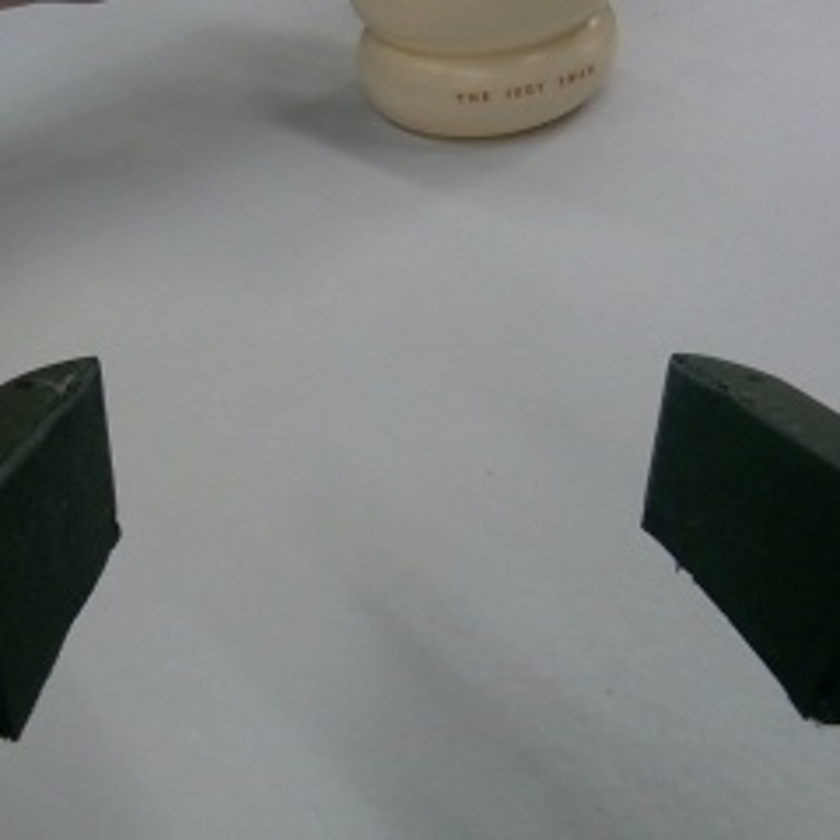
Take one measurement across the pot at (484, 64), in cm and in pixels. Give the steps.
Physical size ~ 9.3 cm
Edge pixels: (362, 70), (607, 70)
Size in pixels = 607 - 362 = 245 px
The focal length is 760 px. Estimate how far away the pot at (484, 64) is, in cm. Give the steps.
Distance = focal length * physical size / size in pixels = 760 * 9.3 / 245 = 28.8 cm
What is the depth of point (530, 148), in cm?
28.7
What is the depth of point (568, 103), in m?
0.285
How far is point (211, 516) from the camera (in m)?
0.193
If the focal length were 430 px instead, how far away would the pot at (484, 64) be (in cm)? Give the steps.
Distance = focal length * physical size / size in pixels = 430 * 9.3 / 245 = 16.3 cm
